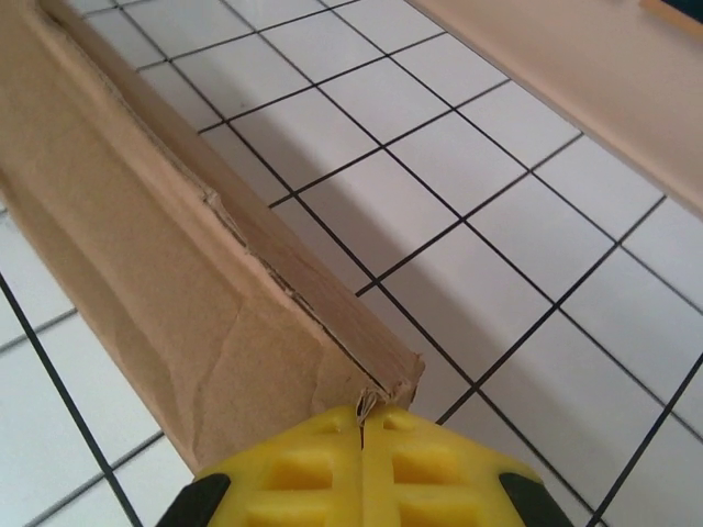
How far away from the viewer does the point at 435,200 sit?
around 0.369 m
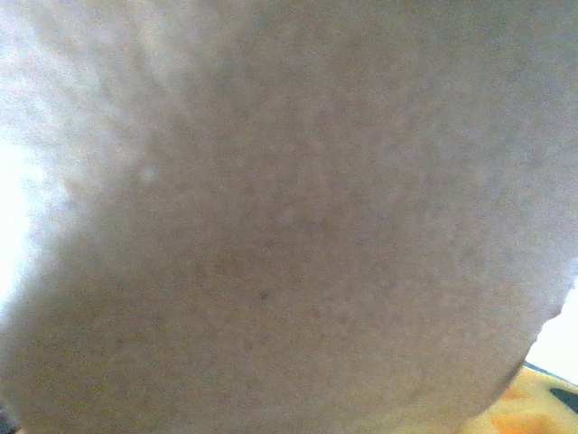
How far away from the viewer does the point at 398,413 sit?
around 0.042 m
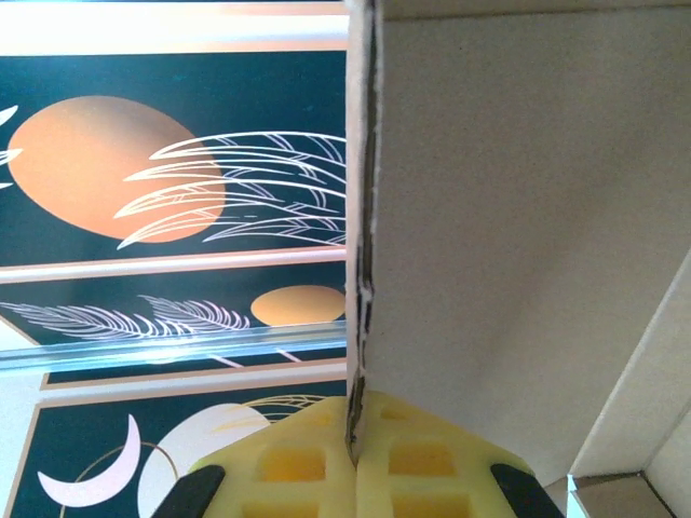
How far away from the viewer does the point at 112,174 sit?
around 0.485 m
